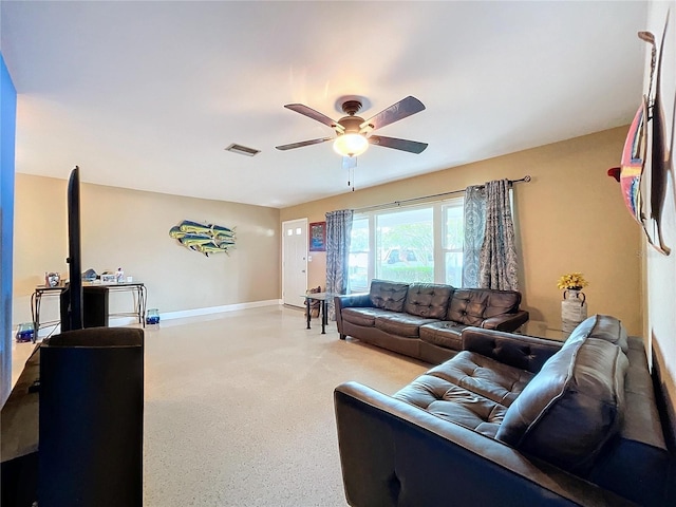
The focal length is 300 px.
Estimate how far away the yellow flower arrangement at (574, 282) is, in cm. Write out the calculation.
Opposite edges: (557, 281), (587, 282)
Real size ≈ 29.9 cm
Size in pixels = √((587 − 557)² + (282 − 281)²) = 30 px
Depth = focal length × real size ÷ size in pixels = 300 × 29.9 ÷ 30 = 299.0 cm
